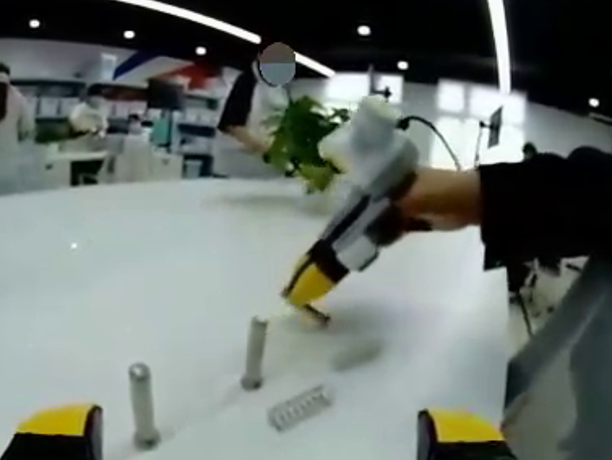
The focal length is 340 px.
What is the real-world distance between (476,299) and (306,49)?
5106 millimetres

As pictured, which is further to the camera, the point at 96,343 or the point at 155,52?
the point at 155,52

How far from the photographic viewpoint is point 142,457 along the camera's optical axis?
0.489 ft

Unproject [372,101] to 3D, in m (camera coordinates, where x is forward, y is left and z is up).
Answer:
(0.278, -0.059, 0.110)

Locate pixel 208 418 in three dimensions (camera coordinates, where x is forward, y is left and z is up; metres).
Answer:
(0.196, 0.062, -0.124)

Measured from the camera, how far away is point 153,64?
4446 mm

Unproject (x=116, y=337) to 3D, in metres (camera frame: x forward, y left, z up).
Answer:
(0.260, 0.167, -0.094)

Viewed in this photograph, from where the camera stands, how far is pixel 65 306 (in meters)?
0.286

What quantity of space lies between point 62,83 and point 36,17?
3.736 feet

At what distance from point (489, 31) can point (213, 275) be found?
13.829 ft

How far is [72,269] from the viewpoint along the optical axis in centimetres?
37.6

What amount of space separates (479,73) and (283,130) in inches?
172.72

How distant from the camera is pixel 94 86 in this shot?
3890 millimetres

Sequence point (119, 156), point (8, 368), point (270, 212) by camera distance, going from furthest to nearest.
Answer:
1. point (119, 156)
2. point (270, 212)
3. point (8, 368)

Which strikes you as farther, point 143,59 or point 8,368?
point 143,59

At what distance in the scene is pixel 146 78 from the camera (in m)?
4.427

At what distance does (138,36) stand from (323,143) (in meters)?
5.371

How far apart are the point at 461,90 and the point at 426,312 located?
4.787 meters

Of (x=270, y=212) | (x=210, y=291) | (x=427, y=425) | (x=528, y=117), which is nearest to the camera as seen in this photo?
(x=427, y=425)

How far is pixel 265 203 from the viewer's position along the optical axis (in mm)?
1033

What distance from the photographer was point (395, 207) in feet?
0.948

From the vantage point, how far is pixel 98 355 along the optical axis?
22.9cm
